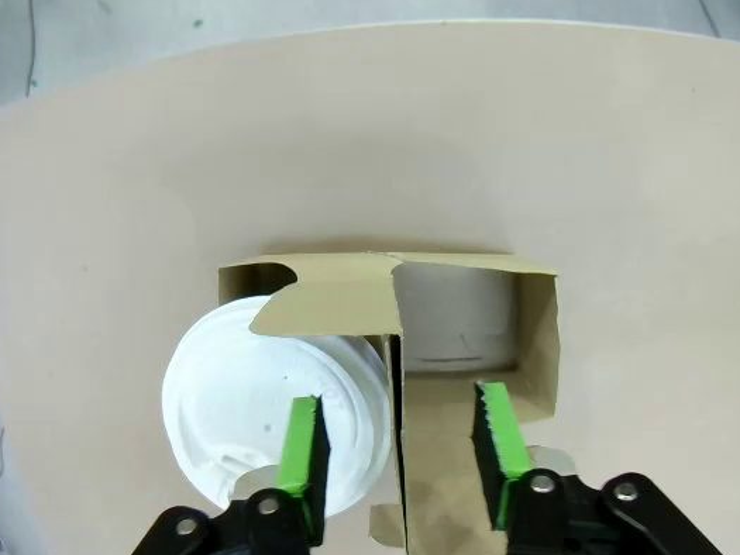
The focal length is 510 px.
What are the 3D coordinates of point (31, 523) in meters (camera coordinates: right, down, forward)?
(-1.241, 0.883, 1.419)

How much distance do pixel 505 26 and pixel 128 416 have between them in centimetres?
41.0

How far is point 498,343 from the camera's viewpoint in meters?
0.351

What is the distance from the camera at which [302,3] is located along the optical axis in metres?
1.173

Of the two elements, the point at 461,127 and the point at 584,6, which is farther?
the point at 584,6

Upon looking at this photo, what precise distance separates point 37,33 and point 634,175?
5.430 ft

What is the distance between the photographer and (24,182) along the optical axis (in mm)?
346

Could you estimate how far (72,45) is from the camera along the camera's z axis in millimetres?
1211

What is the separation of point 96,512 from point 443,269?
0.365 meters

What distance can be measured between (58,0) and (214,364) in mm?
1631

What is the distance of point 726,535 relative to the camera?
1.206 feet

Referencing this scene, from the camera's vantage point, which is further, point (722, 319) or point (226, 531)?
point (722, 319)

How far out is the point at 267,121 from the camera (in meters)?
0.338

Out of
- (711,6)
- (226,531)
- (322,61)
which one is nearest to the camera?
(226,531)

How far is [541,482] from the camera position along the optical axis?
0.338 feet

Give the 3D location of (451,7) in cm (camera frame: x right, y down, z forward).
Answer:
(20.3, -67.7, 114.9)

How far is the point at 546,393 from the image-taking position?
27.9cm

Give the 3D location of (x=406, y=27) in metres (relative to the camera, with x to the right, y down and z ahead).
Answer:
(0.025, -0.175, 0.328)

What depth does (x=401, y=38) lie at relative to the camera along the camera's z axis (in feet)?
1.081

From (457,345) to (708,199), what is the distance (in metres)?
0.232

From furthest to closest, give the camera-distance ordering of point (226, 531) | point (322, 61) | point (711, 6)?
1. point (711, 6)
2. point (322, 61)
3. point (226, 531)

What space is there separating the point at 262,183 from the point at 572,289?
0.757 ft
